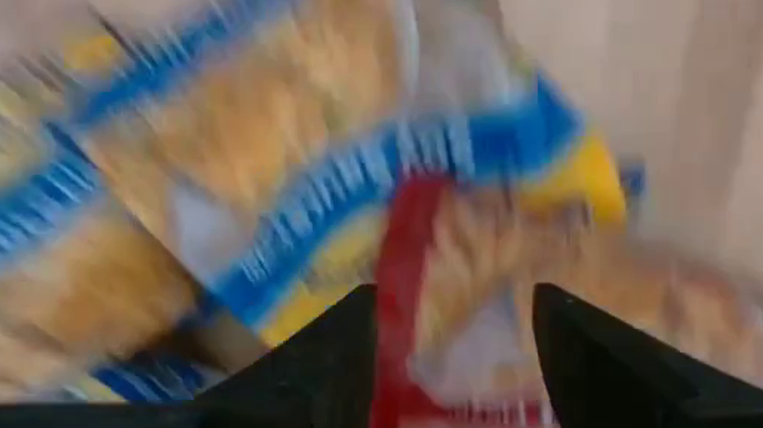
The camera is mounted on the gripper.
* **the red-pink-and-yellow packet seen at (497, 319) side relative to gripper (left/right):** right
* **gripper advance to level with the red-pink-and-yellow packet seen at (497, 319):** 1.7 centimetres
